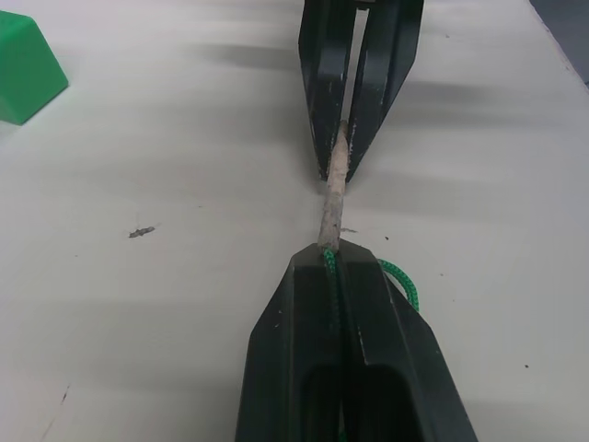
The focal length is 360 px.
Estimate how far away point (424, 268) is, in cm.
10.7
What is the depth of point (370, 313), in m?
0.063
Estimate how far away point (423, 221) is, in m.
0.117
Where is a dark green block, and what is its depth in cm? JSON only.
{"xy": [31, 74], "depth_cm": 13.9}
